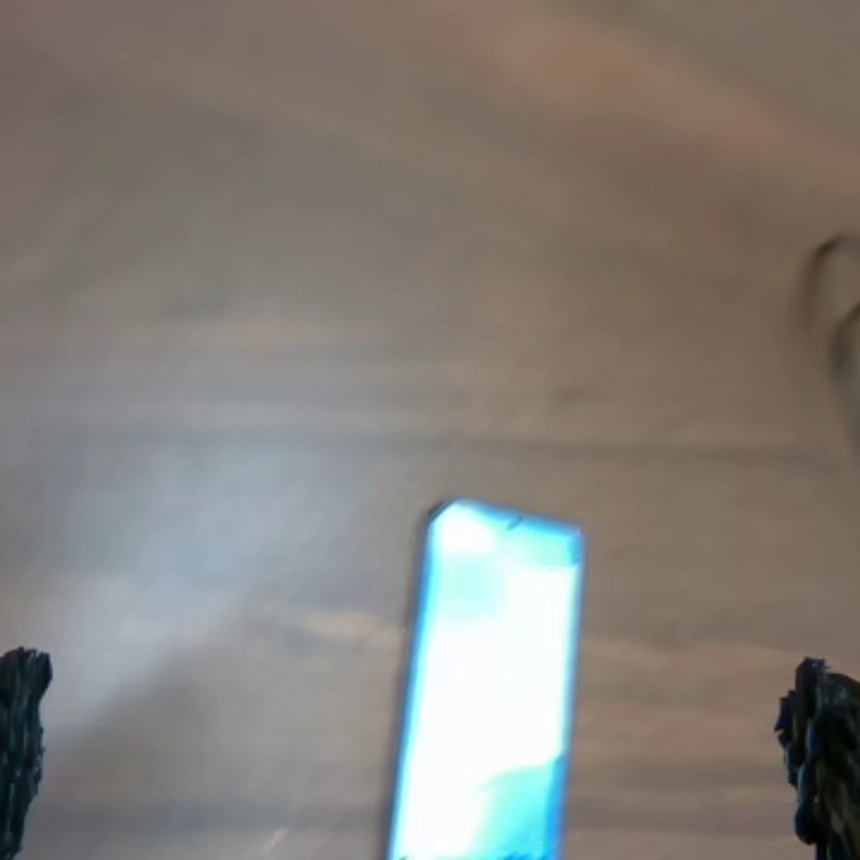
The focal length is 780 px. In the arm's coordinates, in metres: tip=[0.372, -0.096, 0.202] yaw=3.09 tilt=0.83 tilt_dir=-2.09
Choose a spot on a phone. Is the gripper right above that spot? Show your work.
Phone: pixel (500, 588)
Where the gripper would land: (163, 661)
Offset right in the picture ≈ 0.138 m
Offset up in the picture ≈ 0.030 m
Picture right, in the arm's axes = (cos(yaw), sin(yaw)) = (cos(3.09), sin(3.09)) = (-0.999, 0.052)
Picture up, in the arm's axes = (-sin(yaw), cos(yaw)) = (-0.052, -0.999)
Move = offset right × picture right + offset up × picture up = 0.138 × (-0.999, 0.052) + 0.030 × (-0.052, -0.999) = (-0.139, -0.023) m
Target = tip + move = (0.372, -0.096) + (-0.139, -0.023) = (0.233, -0.119) m
Length of the move = √((-0.139)² + (-0.023)²) = 0.141 m
Lined up (within 0.02 m)? 0.141 ≥ 0.02, so no
